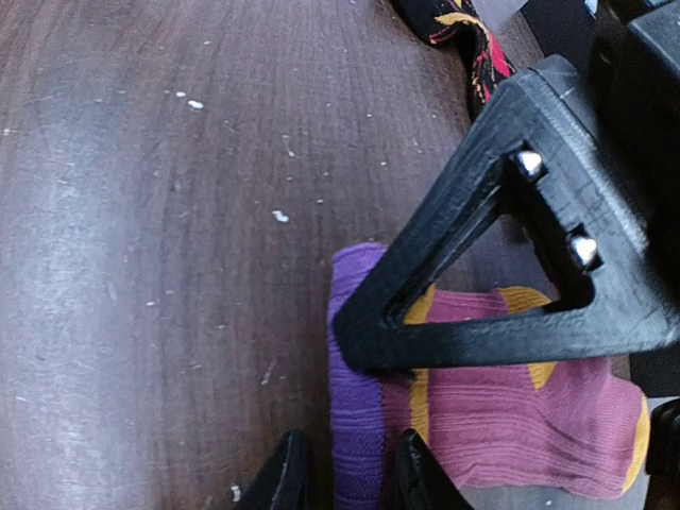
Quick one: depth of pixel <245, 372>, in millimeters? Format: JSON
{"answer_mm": 95}

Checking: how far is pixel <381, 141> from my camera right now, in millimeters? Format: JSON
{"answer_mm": 138}

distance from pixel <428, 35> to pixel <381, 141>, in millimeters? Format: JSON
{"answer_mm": 87}

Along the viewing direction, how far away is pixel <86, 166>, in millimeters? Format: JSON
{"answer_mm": 89}

